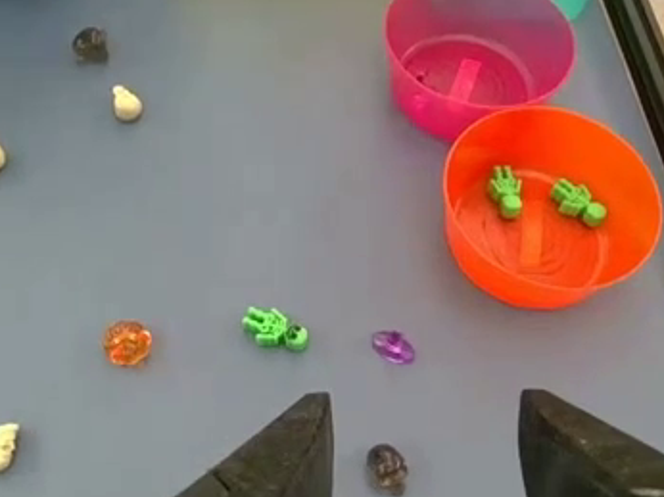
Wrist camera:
Input: Would the round orange plastic bowl near (540, 260) survive a crop that discards the right half of the image?
(A) no (B) yes
Output: (A) no
Input: If a spotlight crossed the photo starting at the right edge, would it light the round orange plastic bowl near (540, 260) before or after lighting the centre?
(A) before (B) after
Output: (A) before
